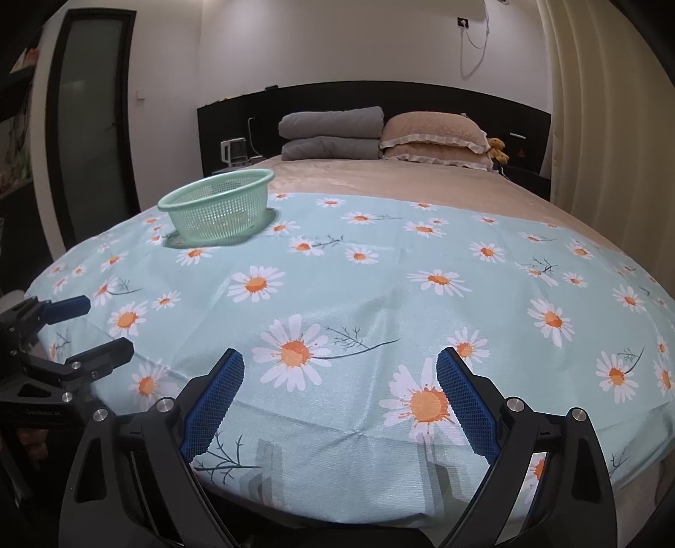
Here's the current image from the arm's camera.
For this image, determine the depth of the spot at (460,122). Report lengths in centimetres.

Maybe 127.1 cm.

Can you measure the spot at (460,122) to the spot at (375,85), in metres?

About 0.691 m, straight-line.

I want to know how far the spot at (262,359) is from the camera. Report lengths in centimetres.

The spot at (262,359) sits about 18.5 cm away.

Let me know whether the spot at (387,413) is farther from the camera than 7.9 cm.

yes

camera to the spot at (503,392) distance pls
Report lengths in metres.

Estimated at 0.141 m.

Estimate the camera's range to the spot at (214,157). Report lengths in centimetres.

Maybe 204.2 cm.

